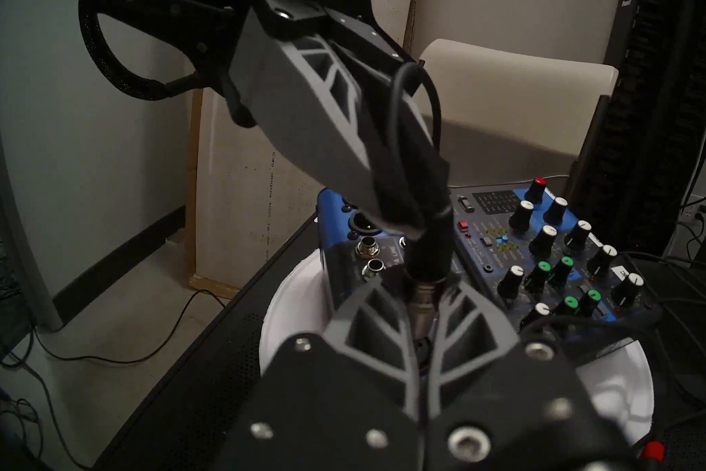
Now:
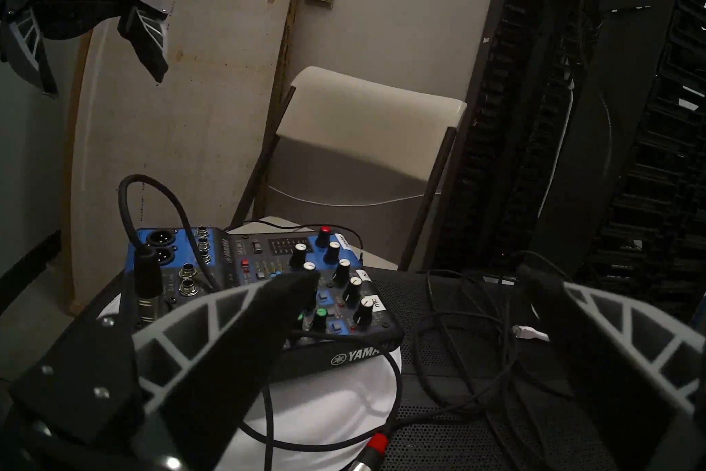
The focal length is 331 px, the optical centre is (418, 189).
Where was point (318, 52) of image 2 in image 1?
[442, 24]
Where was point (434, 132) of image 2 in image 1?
[585, 102]
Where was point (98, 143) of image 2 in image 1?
[226, 122]
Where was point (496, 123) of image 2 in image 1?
[639, 95]
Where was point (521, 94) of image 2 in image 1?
[668, 63]
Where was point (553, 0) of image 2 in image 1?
out of view
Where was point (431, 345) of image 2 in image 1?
[664, 338]
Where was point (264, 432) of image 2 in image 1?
hidden
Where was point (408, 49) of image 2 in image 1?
[537, 17]
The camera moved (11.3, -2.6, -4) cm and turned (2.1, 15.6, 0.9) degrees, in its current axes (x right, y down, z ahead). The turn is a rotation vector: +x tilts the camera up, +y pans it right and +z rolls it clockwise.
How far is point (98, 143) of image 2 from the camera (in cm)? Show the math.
In image 1: (226, 122)
Lens distortion: too large to triangulate
Depth by eye ≈ 82.5 cm
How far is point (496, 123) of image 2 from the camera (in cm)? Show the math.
In image 1: (639, 95)
Lens distortion: too large to triangulate
Depth by eye ≈ 106.6 cm
